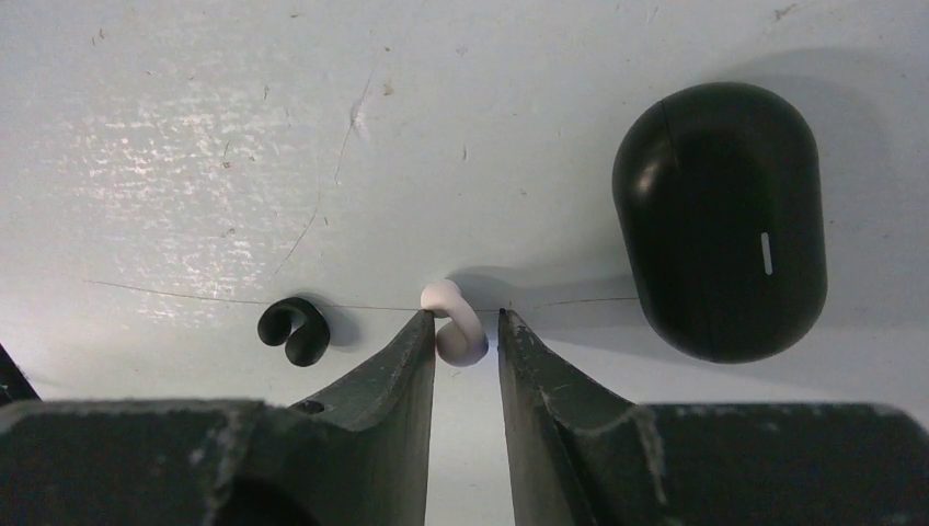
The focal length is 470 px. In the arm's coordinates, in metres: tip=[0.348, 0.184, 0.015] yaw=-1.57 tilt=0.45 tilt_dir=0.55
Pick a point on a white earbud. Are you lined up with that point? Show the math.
White earbud: pixel (459, 336)
Where the gripper would land: (466, 319)
Gap right in the image ≈ 0.000 m
Gap up in the image ≈ -0.001 m
Image right, in the arm's axes = (cos(yaw), sin(yaw)) = (cos(-1.57), sin(-1.57)) = (0.001, -1.000)
Image up, in the arm's axes = (-sin(yaw), cos(yaw)) = (1.000, 0.001)
Move = gap right × image right + gap up × image up = 0.000 × (0.001, -1.000) + (-0.001) × (1.000, 0.001) = (-0.001, 0.000) m
New position = tip + move = (0.348, 0.184) + (-0.001, 0.000) = (0.347, 0.184) m
Length of the move = √((-0.001)² + 0.000²) = 0.001 m
Lined up (within 0.02 m)? 0.001 < 0.02, so yes
